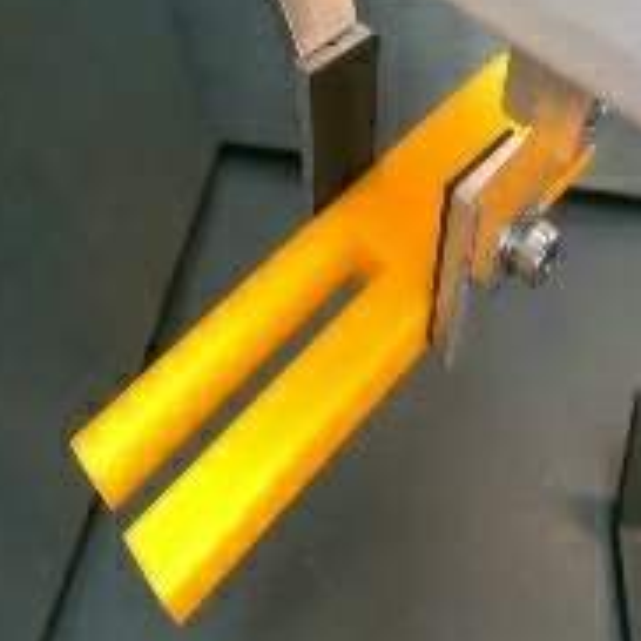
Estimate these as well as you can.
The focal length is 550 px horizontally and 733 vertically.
Depth estimate for the yellow-orange elongated block @ (276, 434), please.
roughly 12.1 cm

At what distance from the camera does the point at (262, 103) appear?
roughly 32.0 cm

Depth of the point at (82, 265) from the viewer?
roughly 24.3 cm

What's the camera's distance to the point at (392, 635)?
roughly 19.5 cm

How far into the scene is the point at (160, 163), counting from the camera?
roughly 28.9 cm

Give me the range from the camera to the point at (357, 420).
roughly 13.0 cm

Find the distance between the point at (632, 128) and the camera.
roughly 29.0 cm

